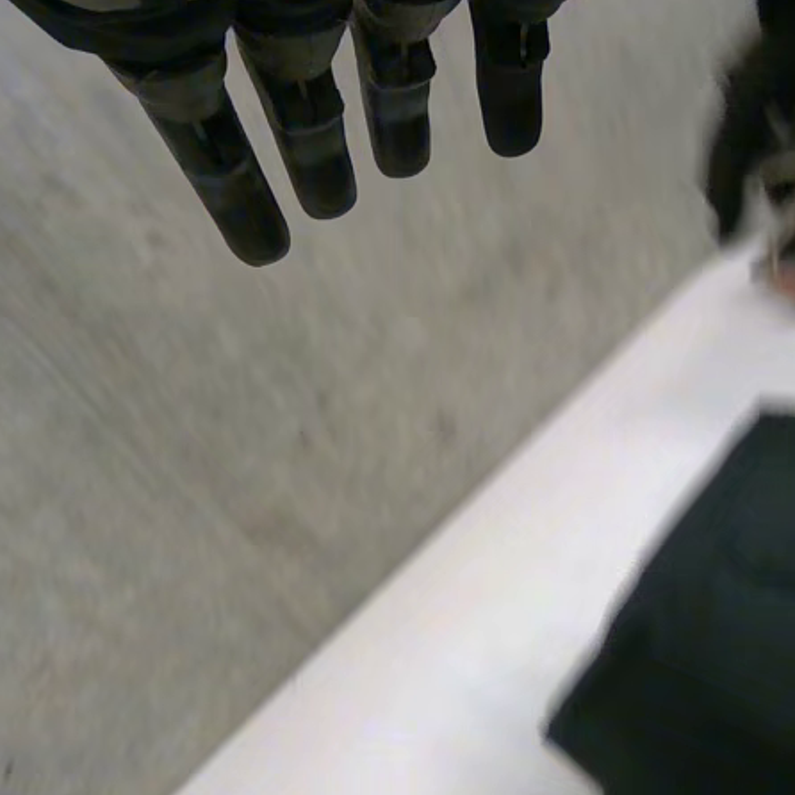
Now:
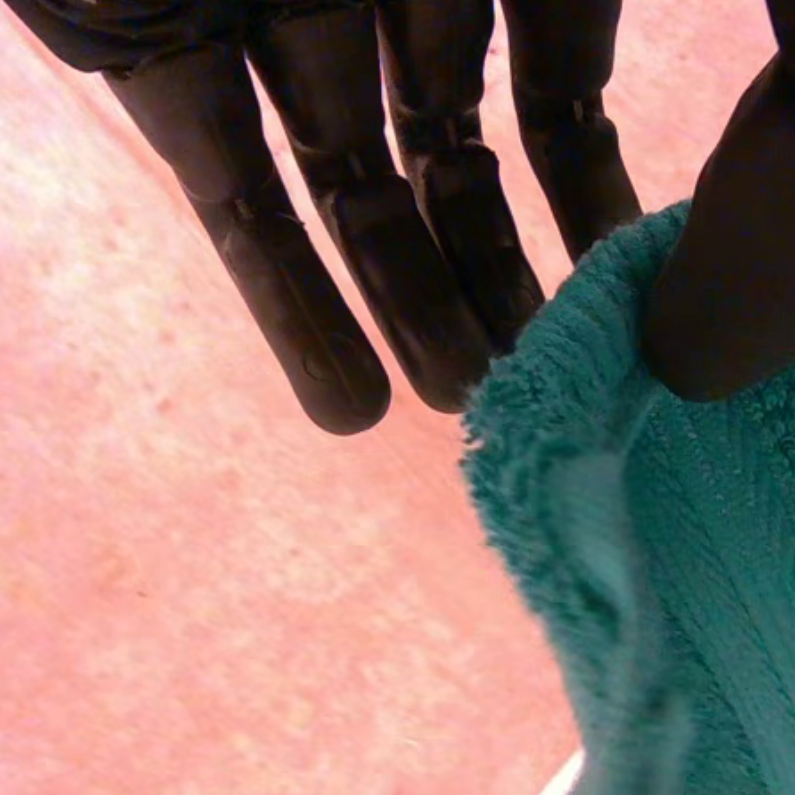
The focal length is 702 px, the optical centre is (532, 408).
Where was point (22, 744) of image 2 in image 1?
out of view
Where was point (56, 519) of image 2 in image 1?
out of view
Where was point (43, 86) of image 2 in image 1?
out of view
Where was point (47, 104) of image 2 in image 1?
out of view
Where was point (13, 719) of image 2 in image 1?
out of view
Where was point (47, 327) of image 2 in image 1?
out of view
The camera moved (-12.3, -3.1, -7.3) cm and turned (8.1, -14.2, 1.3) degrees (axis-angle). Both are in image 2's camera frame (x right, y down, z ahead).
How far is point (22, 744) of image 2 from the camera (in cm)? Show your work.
In image 1: out of view, so can't triangulate
Depth by eye: about 53.2 cm
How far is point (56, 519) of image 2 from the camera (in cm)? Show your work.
In image 1: out of view, so can't triangulate
Depth by eye: about 56.6 cm
